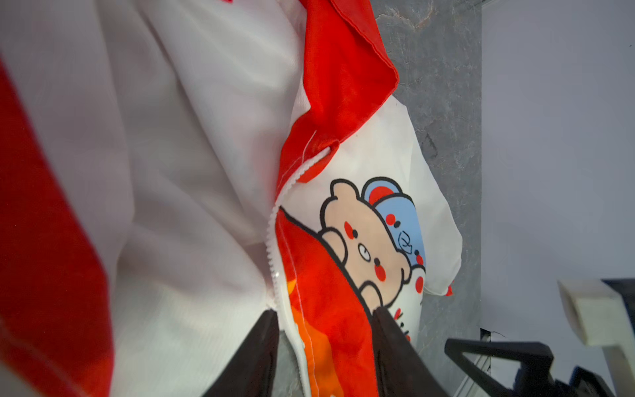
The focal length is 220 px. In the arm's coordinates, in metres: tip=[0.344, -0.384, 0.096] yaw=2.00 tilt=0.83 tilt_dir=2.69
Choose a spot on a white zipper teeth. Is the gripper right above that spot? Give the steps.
White zipper teeth: pixel (283, 302)
Going straight down, the gripper lands at: (265, 289)
Offset right in the image ≈ 0.010 m
Offset up in the image ≈ -0.008 m
Image right, in the arm's axes = (cos(yaw), sin(yaw)) = (cos(2.00), sin(2.00)) = (-0.416, 0.909)
Image up, in the arm's axes = (-sin(yaw), cos(yaw)) = (-0.909, -0.416)
Move = offset right × image right + offset up × image up = 0.010 × (-0.416, 0.909) + (-0.008) × (-0.909, -0.416) = (0.003, 0.012) m
Target = tip + move = (0.344, -0.384) + (0.003, 0.012) = (0.347, -0.372) m
Length of the move = √(0.003² + 0.012²) = 0.012 m
Lined up (within 0.02 m)? 0.012 < 0.02, so yes
